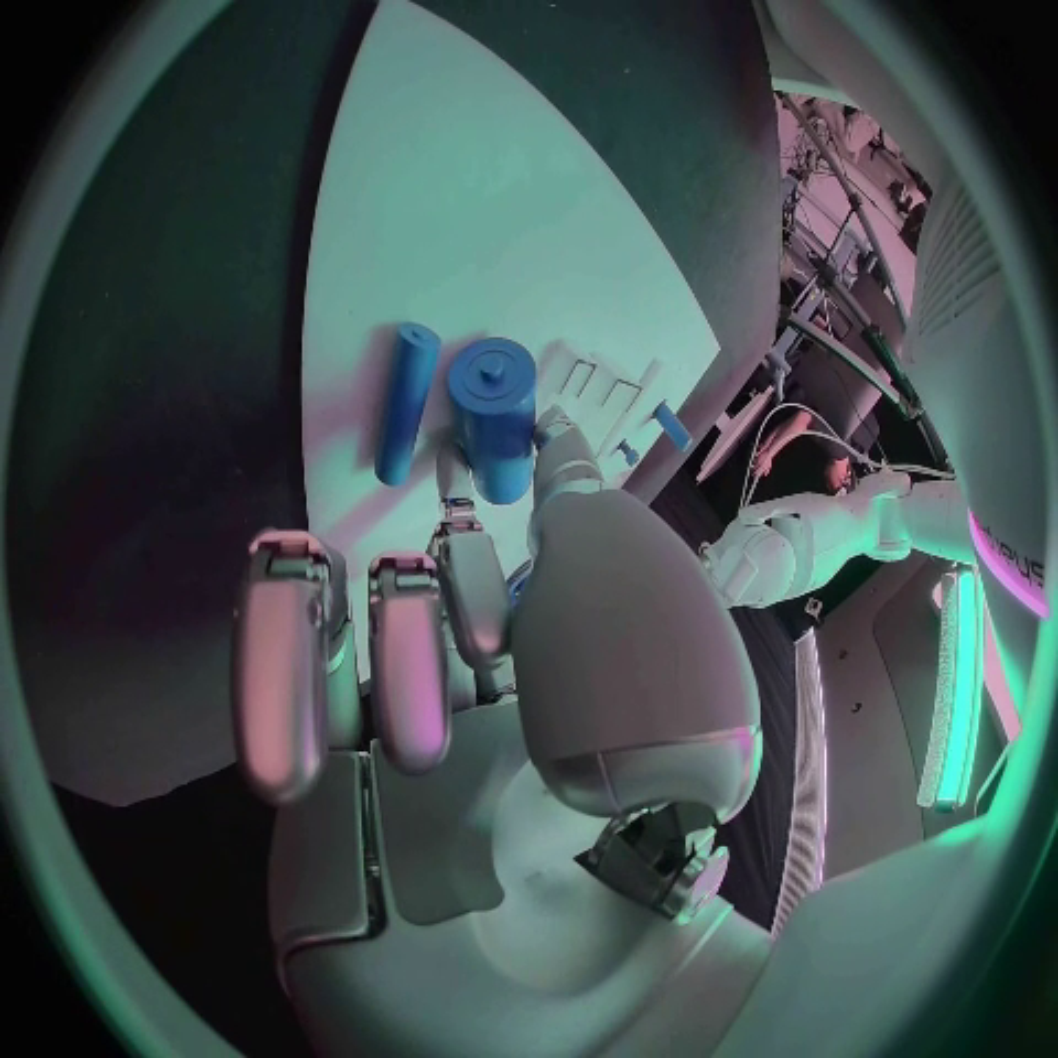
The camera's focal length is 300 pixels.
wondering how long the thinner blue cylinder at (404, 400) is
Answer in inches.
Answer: 2.0 inches
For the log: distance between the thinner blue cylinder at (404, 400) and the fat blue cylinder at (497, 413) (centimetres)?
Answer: 3.2 centimetres
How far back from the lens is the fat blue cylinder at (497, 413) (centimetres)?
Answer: 10.2 centimetres
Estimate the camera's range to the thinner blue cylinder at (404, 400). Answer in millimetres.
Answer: 91 millimetres
